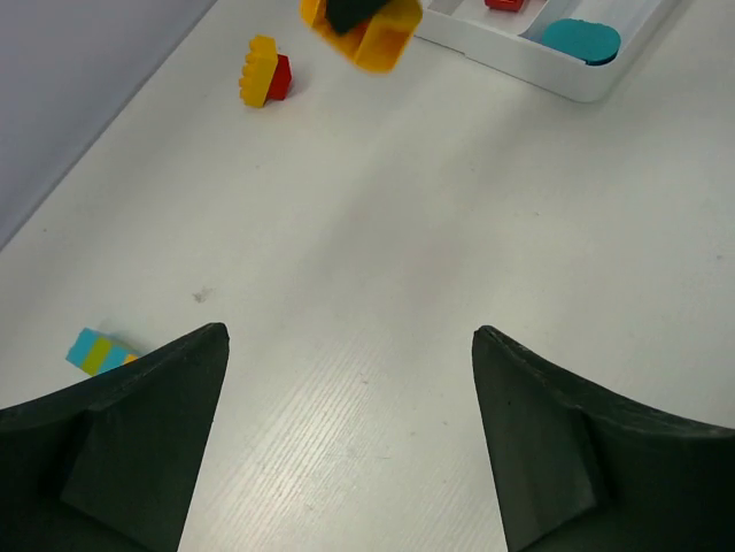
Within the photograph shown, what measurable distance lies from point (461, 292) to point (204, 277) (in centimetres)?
23.5

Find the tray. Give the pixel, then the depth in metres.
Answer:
[504, 63], 0.406 metres

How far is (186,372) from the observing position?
116mm

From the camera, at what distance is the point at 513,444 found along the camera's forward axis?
10.6 centimetres

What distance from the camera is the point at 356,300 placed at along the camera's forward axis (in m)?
0.376

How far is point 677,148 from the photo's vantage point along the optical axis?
354 millimetres

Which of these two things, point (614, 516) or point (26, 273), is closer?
point (614, 516)

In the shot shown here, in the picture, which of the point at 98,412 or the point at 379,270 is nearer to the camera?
the point at 98,412

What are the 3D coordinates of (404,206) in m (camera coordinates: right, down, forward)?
(0.037, -0.067, 0.395)

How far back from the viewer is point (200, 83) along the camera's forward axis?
0.512m

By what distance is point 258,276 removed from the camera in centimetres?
40.6

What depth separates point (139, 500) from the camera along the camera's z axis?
9.3 centimetres

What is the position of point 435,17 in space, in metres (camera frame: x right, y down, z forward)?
(0.069, -0.249, 0.418)

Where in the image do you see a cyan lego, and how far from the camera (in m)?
[580, 40], 0.369 m

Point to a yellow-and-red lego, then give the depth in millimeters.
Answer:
[264, 73], 439 millimeters

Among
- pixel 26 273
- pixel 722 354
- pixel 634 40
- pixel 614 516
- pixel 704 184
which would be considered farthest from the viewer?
pixel 26 273

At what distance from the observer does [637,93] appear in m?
0.378

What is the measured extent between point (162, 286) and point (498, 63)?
378 mm

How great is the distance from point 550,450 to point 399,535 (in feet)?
0.873

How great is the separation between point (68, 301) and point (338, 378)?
29.9 cm
